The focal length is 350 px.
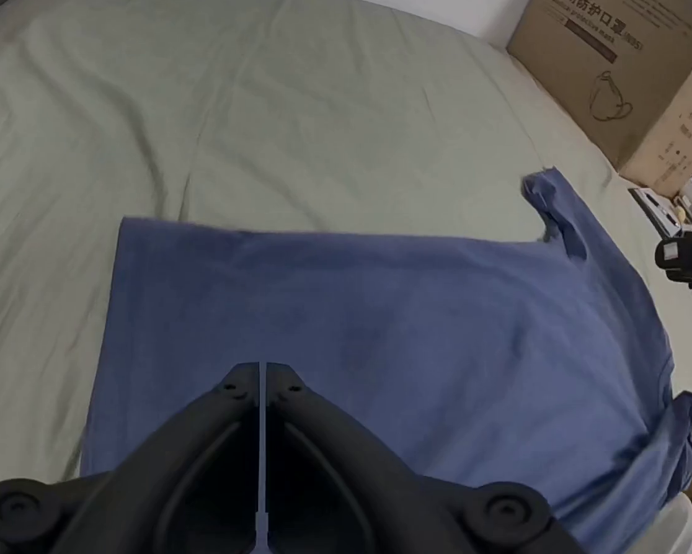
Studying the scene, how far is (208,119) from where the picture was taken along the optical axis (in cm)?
30.5

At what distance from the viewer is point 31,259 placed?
178mm

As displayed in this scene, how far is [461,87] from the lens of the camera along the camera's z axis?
569 mm

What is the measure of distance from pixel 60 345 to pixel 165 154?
7.27 inches

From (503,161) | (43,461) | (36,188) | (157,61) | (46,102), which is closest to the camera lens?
(43,461)

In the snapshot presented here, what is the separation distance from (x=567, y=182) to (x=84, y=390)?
24.08 inches

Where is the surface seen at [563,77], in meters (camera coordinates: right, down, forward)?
(0.670, -0.523, 0.803)

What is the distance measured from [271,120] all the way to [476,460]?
14.12 inches

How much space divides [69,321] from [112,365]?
4.2cm

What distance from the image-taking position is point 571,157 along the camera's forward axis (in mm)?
594

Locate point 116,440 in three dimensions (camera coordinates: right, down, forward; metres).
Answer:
(-0.120, 0.099, 0.157)

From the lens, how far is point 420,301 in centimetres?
28.2

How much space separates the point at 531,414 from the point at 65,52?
661 mm

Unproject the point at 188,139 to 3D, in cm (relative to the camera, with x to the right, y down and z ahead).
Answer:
(-14.3, -12.5, 28.2)

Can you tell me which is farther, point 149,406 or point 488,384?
point 488,384

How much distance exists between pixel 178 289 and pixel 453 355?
0.677ft

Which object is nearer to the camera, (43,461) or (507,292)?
(43,461)

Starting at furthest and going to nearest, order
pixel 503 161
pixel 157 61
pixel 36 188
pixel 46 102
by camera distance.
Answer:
1. pixel 503 161
2. pixel 157 61
3. pixel 46 102
4. pixel 36 188

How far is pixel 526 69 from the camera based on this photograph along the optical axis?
0.908 metres

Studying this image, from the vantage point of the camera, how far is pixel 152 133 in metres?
0.272

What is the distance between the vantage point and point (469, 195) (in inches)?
15.07

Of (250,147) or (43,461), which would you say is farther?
(250,147)

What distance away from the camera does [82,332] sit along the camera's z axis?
6.91 inches
